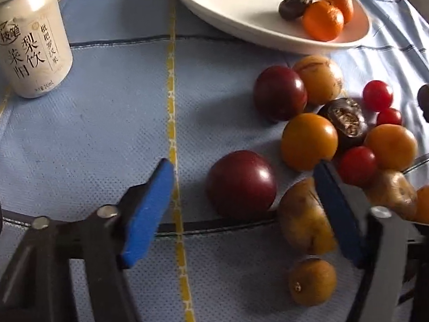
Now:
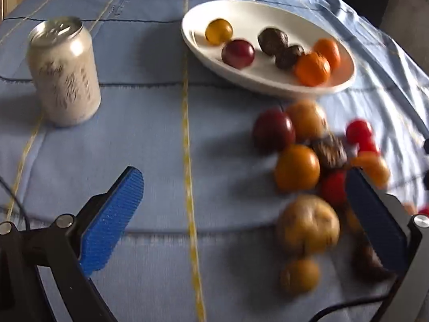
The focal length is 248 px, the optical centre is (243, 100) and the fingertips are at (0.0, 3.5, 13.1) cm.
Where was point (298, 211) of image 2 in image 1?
[306, 198]
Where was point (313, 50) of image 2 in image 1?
out of view
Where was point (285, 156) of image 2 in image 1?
[293, 123]
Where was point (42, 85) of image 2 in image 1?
[0, 51]
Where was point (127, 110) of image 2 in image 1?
[103, 72]
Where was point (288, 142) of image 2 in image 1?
[298, 105]
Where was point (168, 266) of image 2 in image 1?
[149, 266]
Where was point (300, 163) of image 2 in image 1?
[312, 131]
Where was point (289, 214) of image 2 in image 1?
[295, 201]
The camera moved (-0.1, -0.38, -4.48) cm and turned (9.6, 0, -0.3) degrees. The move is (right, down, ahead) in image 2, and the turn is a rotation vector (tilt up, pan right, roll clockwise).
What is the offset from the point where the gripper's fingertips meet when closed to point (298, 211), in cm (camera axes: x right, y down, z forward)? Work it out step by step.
Match in image 1: (306, 198)
Lens distortion: too large to triangulate
Depth by eye ≈ 15.5 cm
Right of the camera ≈ 3.8 cm
Down from the camera ≈ 7.6 cm
From the fingertips = (right, down, depth) − fingertips = (3.8, 7.6, 15.5) − (0.0, 3.5, 13.1) = (3.8, 4.1, 2.4) cm
Between the fingers? no
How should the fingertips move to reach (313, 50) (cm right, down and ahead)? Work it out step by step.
Match in image 1: out of view, so can't triangulate
Depth by eye ≈ 33.3 cm
Right of the camera ≈ 9.8 cm
Down from the camera ≈ -7.0 cm
From the fingertips = (right, down, depth) − fingertips = (9.8, -7.0, 33.3) − (0.0, 3.5, 13.1) = (9.8, -10.5, 20.2) cm
Between the fingers? no
